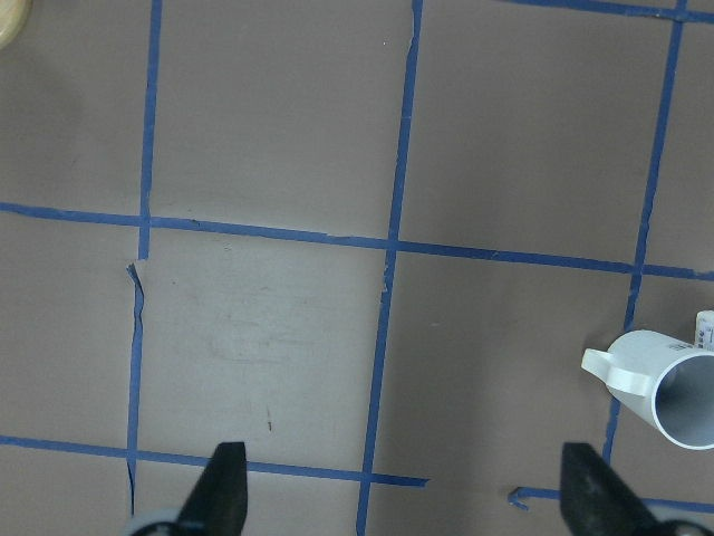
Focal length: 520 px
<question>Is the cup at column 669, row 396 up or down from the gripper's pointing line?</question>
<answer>Down.</answer>
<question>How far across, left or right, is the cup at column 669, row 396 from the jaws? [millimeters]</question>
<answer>Right by 287 mm.</answer>
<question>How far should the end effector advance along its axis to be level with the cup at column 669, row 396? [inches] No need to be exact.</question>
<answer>~13 in.</answer>
